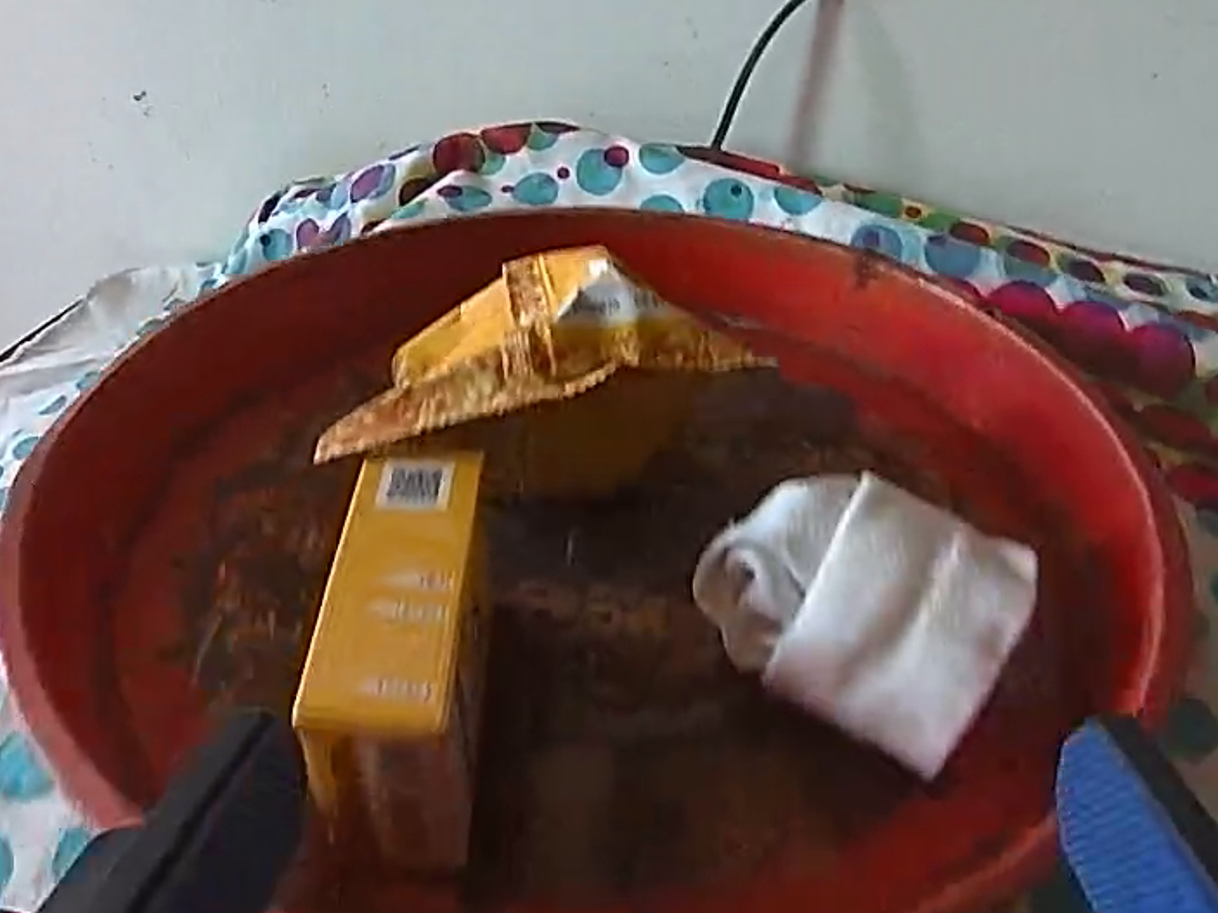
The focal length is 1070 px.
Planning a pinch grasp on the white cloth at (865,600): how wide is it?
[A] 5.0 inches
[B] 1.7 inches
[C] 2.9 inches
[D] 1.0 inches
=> C
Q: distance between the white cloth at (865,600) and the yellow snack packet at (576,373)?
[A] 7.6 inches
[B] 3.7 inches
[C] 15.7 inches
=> B
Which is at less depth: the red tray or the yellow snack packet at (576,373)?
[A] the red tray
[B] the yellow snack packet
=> A
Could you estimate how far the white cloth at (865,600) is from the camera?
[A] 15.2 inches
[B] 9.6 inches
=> B
